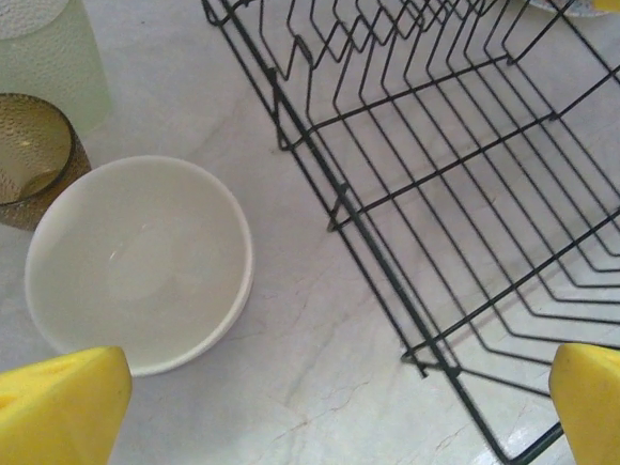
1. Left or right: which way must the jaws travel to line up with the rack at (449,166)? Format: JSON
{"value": "right"}
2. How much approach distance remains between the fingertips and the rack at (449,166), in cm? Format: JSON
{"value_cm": 29.4}
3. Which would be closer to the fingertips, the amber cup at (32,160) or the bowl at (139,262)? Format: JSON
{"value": "bowl"}
